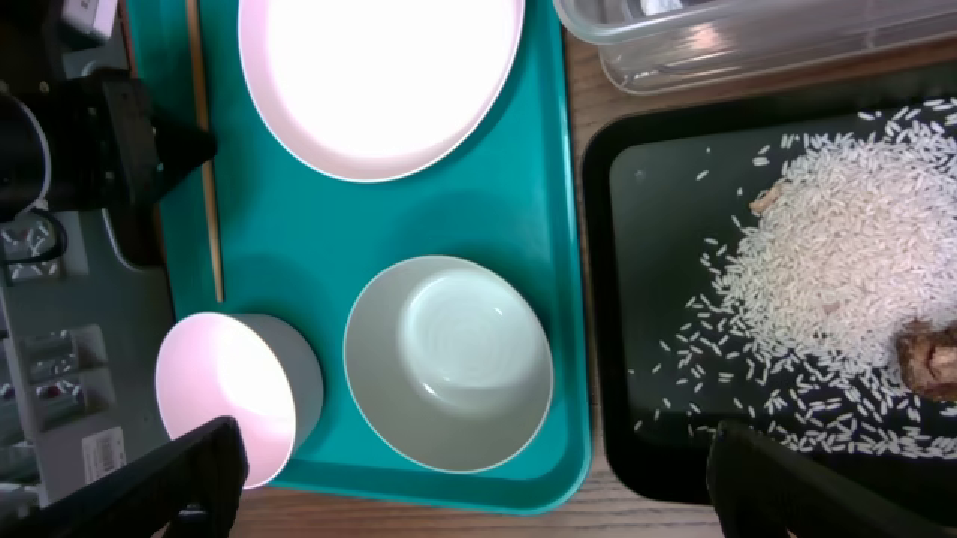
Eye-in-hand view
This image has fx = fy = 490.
- What lateral offset do the fingertips have to make up to be aligned with the black tray at (655,458)?
- 0.102 metres right
- Which side would I find the teal tray at (317,230) on relative to my fingers, left or right?
- left
- left or right of the jaws: the bowl at (450,374)
- left
- In the wrist camera, up or down from the end effector centerline, how far is the black tray at (655,458)?
- 0.140 metres down
